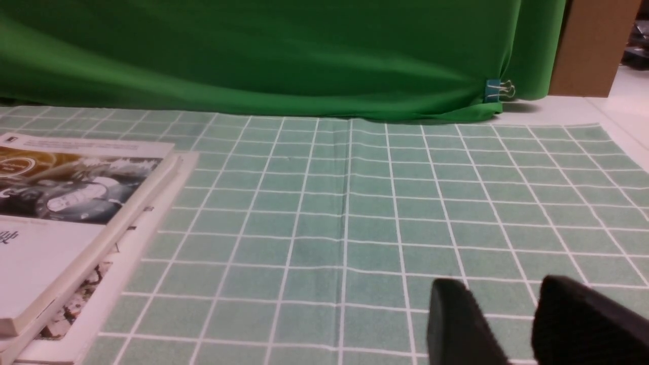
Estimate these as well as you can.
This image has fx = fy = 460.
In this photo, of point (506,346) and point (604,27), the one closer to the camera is point (506,346).
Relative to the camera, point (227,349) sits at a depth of 0.290 m.
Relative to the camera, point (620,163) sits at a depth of 0.507 m.
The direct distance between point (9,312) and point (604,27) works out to 0.709 m.
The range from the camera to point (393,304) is 0.324 m.
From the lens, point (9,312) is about 0.275 m away.
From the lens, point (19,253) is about 0.322 m away.
